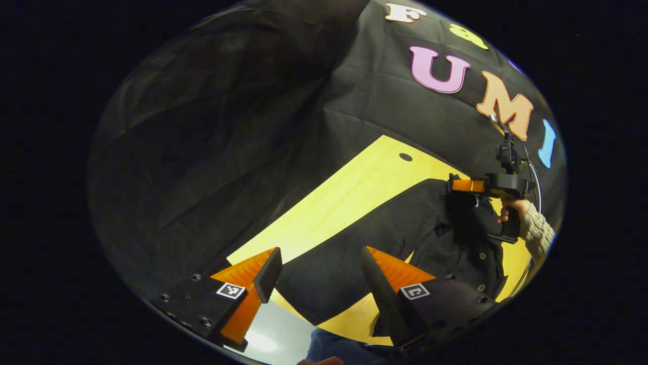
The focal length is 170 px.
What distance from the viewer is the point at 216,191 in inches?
18.97

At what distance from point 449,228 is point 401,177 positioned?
0.680ft

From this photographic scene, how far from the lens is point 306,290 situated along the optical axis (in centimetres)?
17.8

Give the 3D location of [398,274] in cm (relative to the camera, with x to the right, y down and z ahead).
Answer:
(5.1, 7.0, 8.5)

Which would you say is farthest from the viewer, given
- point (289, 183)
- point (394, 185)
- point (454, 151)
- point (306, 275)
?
point (289, 183)

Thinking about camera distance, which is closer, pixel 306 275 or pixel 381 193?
pixel 306 275

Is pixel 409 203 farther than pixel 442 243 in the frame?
Yes

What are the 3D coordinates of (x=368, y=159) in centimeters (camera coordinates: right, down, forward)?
(13.2, -8.3, 45.3)

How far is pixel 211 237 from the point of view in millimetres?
505

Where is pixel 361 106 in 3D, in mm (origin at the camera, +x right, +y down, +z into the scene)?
(204, -480, 766)

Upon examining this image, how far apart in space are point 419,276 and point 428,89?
87.2 cm

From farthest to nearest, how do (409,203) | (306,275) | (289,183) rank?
(289,183) → (409,203) → (306,275)

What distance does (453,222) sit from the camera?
0.25 m

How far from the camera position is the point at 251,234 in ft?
2.37

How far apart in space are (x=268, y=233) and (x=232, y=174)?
0.39 m

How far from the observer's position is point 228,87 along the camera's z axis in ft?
1.06

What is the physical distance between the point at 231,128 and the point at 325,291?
1.769 ft

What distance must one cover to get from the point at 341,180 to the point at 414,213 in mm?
185

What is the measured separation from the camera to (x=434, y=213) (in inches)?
11.64

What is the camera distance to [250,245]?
0.22 metres

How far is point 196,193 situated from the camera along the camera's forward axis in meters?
0.40

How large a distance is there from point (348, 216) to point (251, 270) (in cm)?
22.4

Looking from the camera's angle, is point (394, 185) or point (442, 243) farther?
point (394, 185)
